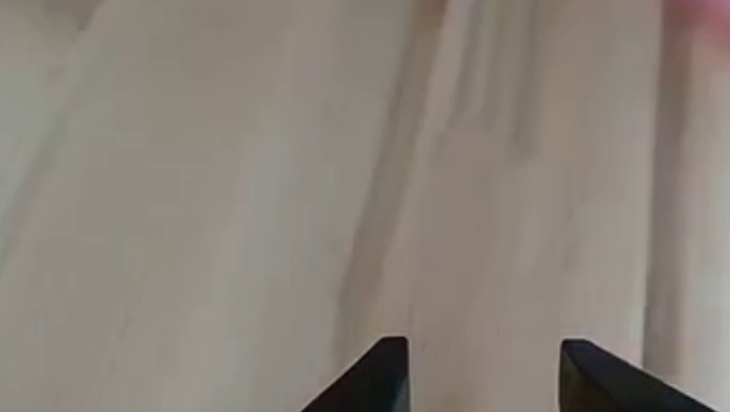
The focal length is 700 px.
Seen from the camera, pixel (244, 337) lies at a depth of 17.4 centimeters.
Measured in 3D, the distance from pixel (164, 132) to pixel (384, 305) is 7.3 centimeters.
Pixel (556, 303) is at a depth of 20.8 centimeters.
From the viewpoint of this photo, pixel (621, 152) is 24.0 centimeters away.
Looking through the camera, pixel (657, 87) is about 26.0 centimeters away.
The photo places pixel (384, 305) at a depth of 18.9 centimeters.
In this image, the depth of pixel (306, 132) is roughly 20.2 centimeters.
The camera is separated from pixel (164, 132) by 18.8 centimeters.
